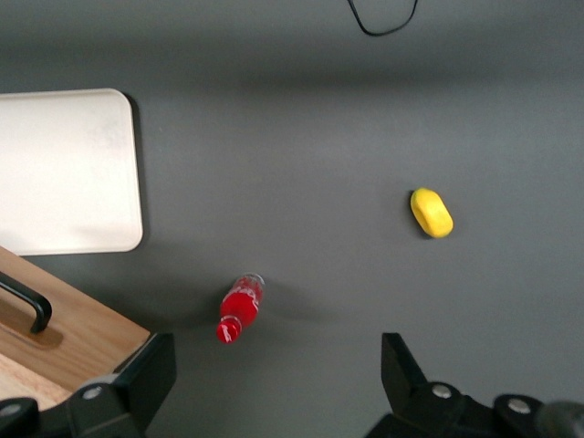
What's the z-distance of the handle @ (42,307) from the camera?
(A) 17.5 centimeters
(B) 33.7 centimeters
(B) 33.7 centimeters
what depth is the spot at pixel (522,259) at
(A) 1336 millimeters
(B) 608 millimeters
(B) 608 millimeters
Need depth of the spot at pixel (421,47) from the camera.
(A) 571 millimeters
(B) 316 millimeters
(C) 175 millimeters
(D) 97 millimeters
(A) 571 millimeters
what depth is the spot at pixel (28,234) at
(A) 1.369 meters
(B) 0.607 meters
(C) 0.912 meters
(B) 0.607 meters
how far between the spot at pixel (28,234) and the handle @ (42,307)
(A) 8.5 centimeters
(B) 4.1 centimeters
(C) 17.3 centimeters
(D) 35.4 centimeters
(D) 35.4 centimeters
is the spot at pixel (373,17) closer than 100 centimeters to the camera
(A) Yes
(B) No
(A) Yes
